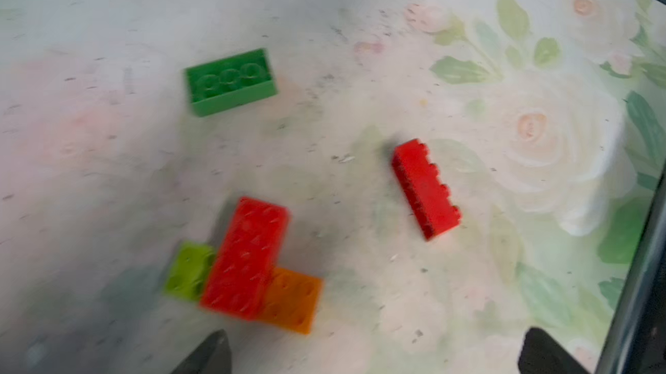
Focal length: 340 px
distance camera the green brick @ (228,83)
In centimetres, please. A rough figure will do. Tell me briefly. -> About 26cm from the camera.
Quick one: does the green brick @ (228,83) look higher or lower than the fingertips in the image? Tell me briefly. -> The green brick @ (228,83) is higher in the image.
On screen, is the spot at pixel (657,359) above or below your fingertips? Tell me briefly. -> In the picture, the spot at pixel (657,359) is below the fingertips.
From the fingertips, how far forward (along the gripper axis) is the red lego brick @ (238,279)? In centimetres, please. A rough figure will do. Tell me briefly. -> Something like 8cm.
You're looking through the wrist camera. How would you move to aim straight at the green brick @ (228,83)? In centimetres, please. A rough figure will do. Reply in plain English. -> Needs 11cm left and 0cm up to point at the green brick @ (228,83).
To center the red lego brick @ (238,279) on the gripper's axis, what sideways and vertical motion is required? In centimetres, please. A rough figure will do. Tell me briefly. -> Go 8cm left and 7cm down.
